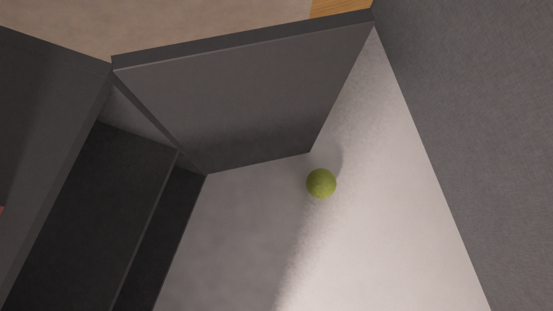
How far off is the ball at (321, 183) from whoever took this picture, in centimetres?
65.7
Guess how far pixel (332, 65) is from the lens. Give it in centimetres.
34.8
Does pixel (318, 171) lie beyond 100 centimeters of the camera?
No
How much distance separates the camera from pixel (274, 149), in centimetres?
63.1
